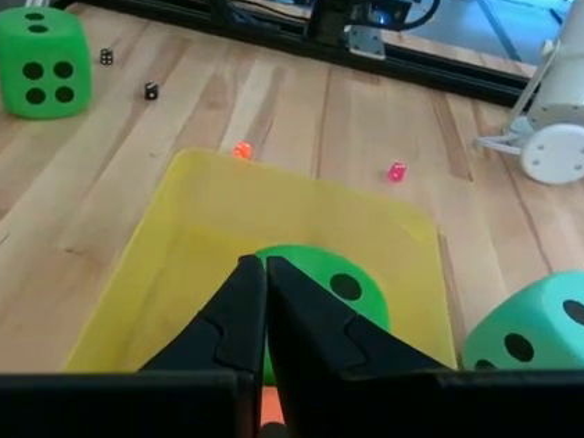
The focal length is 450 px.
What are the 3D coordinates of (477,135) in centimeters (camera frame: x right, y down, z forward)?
(22.3, -10.3, 58.5)

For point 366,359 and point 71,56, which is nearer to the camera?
point 366,359

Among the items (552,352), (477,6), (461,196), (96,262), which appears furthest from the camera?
(477,6)

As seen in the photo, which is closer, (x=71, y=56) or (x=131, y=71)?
(x=71, y=56)

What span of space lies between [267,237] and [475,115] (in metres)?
0.396

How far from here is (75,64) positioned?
15.07 inches

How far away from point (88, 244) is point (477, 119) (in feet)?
1.676

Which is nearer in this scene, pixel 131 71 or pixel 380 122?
pixel 131 71

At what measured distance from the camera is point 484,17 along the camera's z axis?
372.4 centimetres

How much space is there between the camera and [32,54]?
0.357 m

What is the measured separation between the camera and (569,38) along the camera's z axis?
523 millimetres

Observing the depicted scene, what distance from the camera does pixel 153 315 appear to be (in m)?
0.291

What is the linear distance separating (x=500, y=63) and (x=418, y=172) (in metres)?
0.382

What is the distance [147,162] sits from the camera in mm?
398

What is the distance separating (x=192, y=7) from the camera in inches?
25.04

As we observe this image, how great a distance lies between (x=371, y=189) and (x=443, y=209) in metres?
0.071

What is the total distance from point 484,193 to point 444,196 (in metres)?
0.052

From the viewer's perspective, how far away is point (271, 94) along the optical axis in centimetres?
54.0

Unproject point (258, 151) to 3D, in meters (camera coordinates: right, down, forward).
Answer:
(-0.034, -0.067, 0.450)

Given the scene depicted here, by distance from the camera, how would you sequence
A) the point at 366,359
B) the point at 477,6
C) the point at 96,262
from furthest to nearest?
the point at 477,6
the point at 96,262
the point at 366,359

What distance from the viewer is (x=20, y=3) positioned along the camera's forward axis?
592 millimetres

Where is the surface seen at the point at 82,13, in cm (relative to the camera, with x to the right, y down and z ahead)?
(-28.9, -28.6, 58.5)

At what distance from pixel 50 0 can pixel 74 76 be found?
0.929ft
